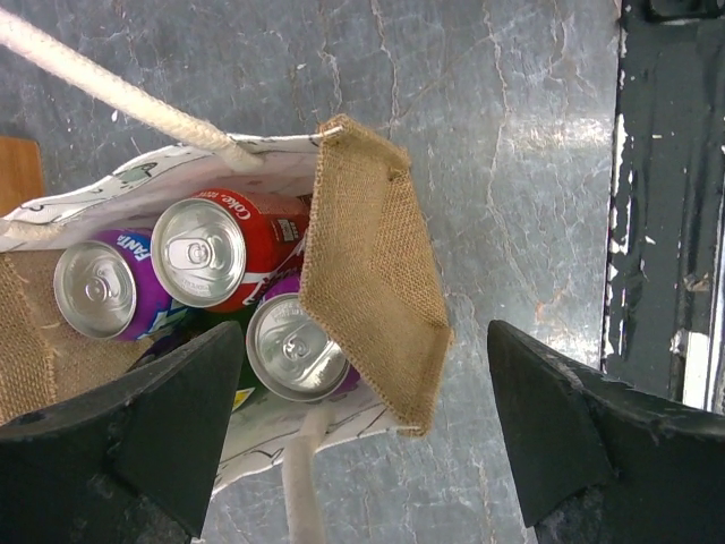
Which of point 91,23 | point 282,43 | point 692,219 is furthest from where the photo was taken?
point 91,23

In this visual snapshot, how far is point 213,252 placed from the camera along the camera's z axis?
21.5 cm

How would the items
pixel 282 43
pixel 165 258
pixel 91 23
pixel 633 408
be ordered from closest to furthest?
pixel 633 408
pixel 165 258
pixel 282 43
pixel 91 23

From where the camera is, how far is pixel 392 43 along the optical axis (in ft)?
0.96

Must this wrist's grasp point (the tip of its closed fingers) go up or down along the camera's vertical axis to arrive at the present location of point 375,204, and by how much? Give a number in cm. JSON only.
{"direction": "up", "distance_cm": 5.5}

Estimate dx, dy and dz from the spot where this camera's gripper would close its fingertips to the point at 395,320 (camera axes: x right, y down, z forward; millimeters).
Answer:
(16, 6, 78)

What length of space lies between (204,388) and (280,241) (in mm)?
127

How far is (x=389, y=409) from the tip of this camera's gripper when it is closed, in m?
0.04

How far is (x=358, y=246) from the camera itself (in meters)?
0.20

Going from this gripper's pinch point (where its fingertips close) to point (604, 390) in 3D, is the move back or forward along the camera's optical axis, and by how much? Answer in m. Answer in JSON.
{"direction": "back", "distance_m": 0.063}

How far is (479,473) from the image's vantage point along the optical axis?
31.7cm

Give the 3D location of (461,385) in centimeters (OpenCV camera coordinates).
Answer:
(6.5, 8.1, 31.2)

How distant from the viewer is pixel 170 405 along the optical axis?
95 millimetres

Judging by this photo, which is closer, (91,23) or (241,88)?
(241,88)

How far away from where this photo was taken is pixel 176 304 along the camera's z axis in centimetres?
25.1

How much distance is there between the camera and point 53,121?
36.3 centimetres

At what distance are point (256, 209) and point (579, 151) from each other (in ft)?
0.66

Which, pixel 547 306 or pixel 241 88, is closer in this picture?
pixel 547 306

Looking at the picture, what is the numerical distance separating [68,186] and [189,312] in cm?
20.7

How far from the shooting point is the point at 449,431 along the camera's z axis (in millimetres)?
319

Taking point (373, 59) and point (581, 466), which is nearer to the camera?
point (581, 466)

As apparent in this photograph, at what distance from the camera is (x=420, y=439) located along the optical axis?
1.079 feet

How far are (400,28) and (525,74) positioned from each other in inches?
3.40

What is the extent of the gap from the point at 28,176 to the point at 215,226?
0.26m

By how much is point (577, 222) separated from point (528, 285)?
0.163 feet

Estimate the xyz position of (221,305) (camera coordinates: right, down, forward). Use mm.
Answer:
(-75, 17, 223)

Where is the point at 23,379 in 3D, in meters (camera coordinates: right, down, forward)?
(-0.173, 0.054, 0.218)
